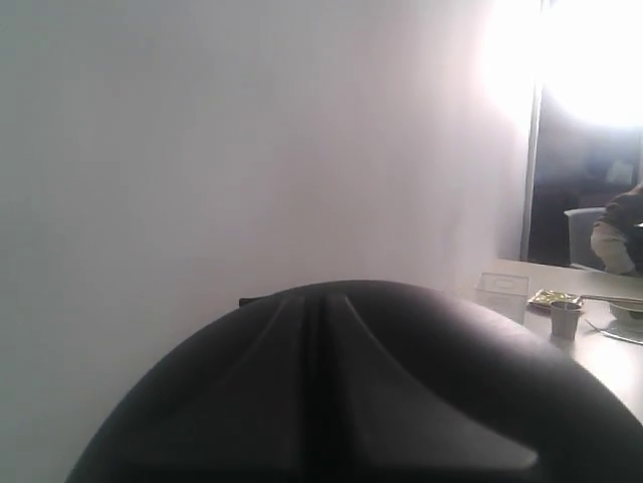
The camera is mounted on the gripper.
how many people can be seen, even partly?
just one
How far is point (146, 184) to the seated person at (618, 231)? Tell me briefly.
Between point (146, 184) and the seated person at (618, 231), the distance is 169.6 centimetres.
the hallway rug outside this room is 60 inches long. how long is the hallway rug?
the hallway rug is 60 inches long.
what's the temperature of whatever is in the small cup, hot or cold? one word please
unknown
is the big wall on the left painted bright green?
no, it's whitish
